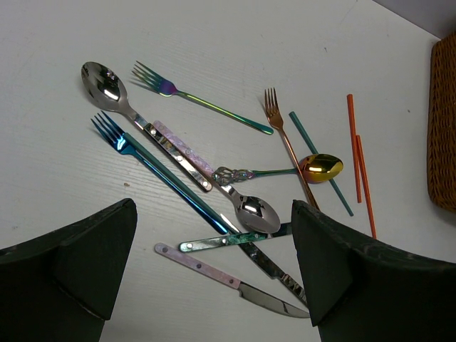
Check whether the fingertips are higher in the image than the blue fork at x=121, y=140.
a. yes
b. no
b. no

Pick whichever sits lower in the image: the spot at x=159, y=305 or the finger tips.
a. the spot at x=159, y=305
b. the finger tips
a. the spot at x=159, y=305

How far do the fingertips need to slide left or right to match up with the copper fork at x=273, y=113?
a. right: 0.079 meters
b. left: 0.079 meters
a. right: 0.079 meters

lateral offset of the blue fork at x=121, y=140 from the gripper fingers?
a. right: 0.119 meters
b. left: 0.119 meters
b. left: 0.119 meters

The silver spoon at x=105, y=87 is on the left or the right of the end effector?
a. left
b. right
a. left

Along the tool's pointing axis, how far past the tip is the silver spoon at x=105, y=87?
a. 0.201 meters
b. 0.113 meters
a. 0.201 meters

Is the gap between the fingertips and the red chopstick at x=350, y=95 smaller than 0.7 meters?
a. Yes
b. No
a. Yes

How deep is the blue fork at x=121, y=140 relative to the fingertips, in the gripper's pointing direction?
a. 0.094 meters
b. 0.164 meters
b. 0.164 meters

